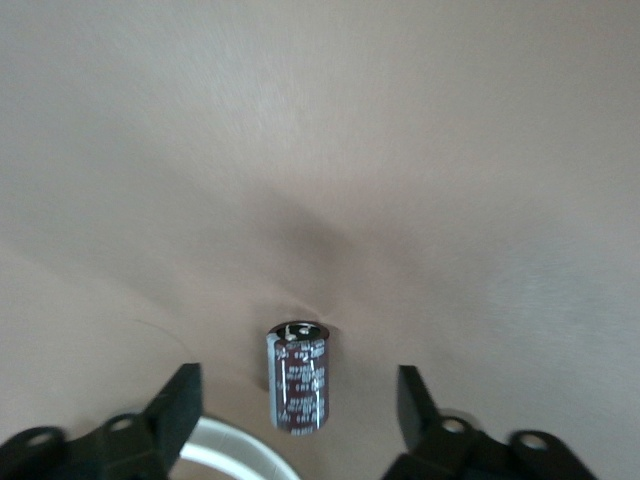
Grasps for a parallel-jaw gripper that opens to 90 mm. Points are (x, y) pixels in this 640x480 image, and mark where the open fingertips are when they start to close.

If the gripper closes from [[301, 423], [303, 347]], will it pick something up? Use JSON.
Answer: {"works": false, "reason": "finger_hits_object"}

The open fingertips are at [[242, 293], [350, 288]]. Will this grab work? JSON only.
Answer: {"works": false, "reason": "misses"}

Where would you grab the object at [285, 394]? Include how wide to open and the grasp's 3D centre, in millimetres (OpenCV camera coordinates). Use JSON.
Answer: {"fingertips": [[254, 367], [351, 367]], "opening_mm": 51, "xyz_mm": [-11, 64, 202]}

